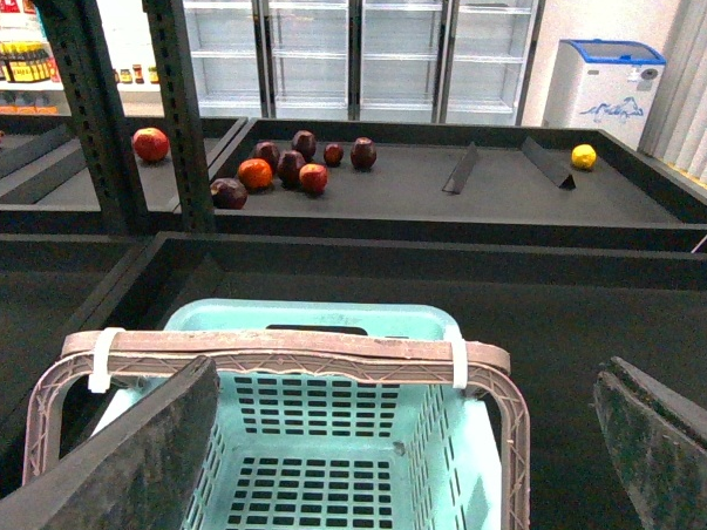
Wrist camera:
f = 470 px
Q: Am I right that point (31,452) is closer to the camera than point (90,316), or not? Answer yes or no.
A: Yes.
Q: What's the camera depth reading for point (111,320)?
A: 68.4 centimeters.
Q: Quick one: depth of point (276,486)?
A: It's 51.8 centimeters away.
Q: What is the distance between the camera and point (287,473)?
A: 53.6 centimeters from the camera.
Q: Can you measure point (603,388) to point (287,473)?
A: 50.5 centimeters
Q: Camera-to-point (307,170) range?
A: Its depth is about 127.1 centimeters.
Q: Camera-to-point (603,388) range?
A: I'd estimate 9.7 centimeters.
